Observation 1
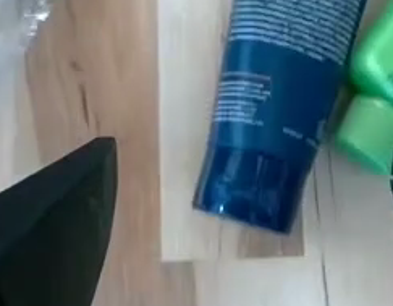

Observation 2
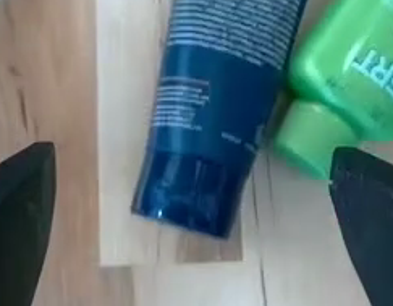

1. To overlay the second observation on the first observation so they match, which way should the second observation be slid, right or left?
right
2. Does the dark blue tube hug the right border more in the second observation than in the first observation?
no
